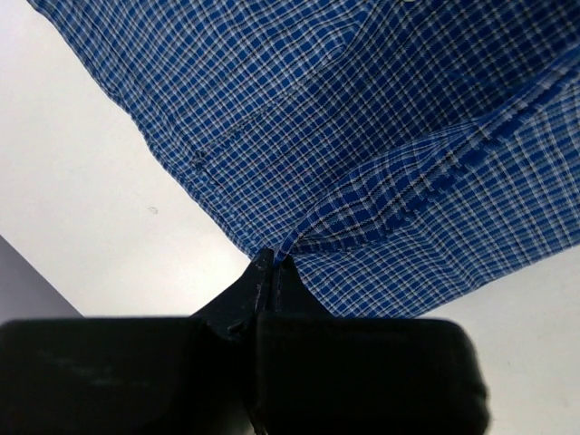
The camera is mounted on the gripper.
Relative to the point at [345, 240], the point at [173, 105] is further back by thirty millimetres.
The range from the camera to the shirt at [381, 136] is one hundred seventy-nine millimetres.
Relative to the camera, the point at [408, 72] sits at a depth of one hundred sixty-two millimetres.
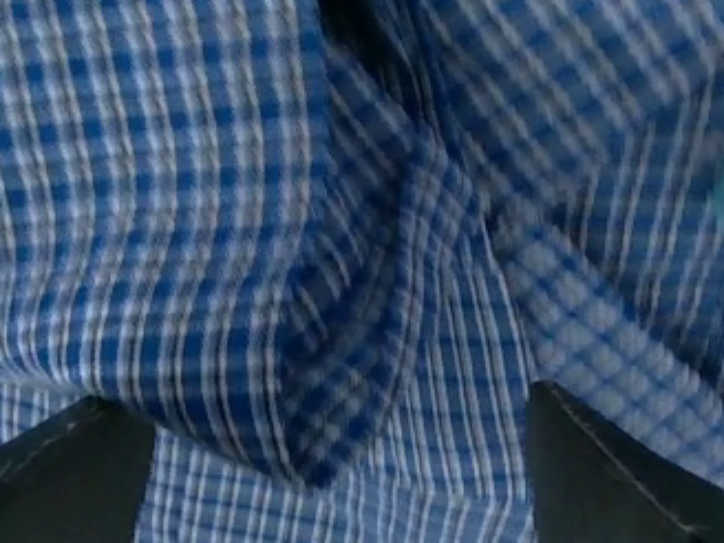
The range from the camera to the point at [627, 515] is eighty-eight millimetres.
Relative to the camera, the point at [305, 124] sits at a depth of one hundred twenty-eight millimetres.
